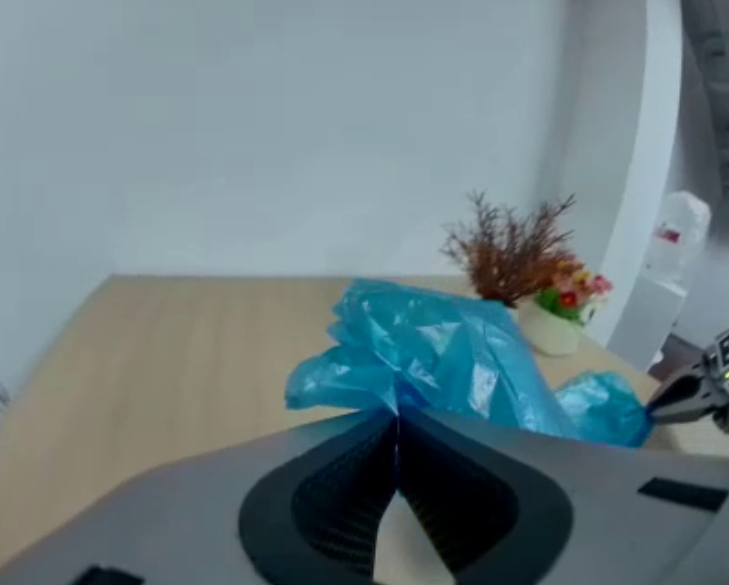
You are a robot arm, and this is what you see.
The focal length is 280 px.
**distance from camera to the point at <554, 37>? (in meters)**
0.571 m

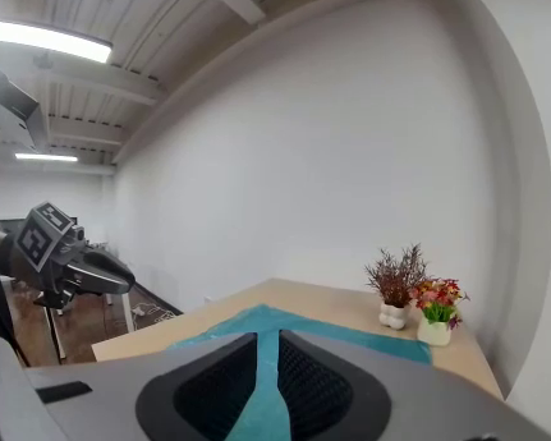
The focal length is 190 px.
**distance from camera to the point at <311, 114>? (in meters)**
1.096 m

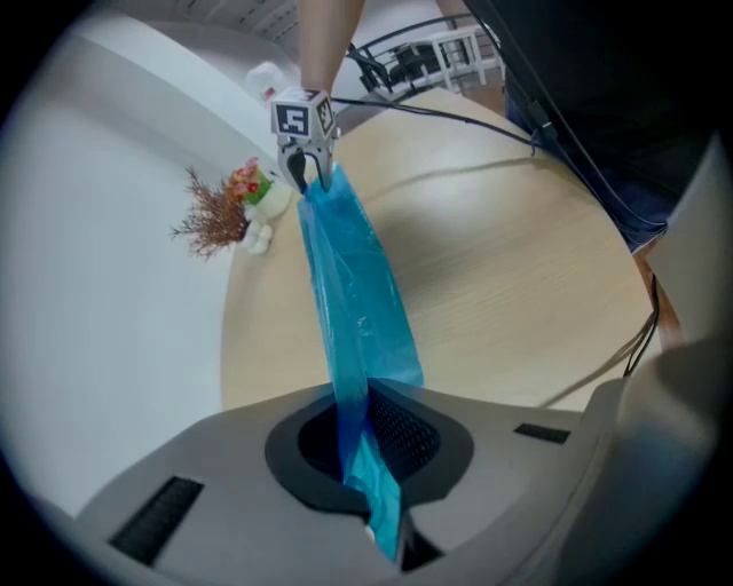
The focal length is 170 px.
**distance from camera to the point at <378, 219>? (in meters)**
0.285 m

